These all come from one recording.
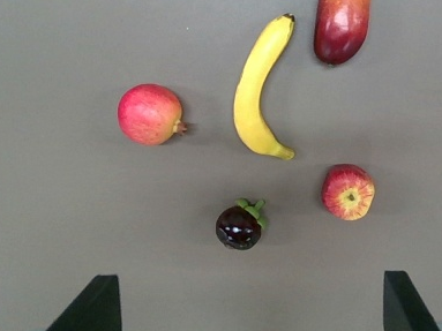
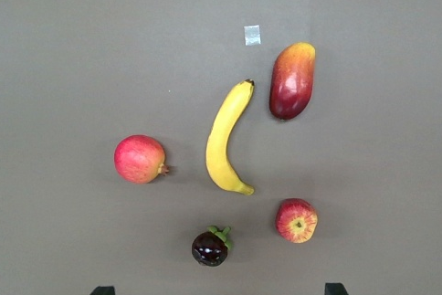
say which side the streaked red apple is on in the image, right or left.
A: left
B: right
B
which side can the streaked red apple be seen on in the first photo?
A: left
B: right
B
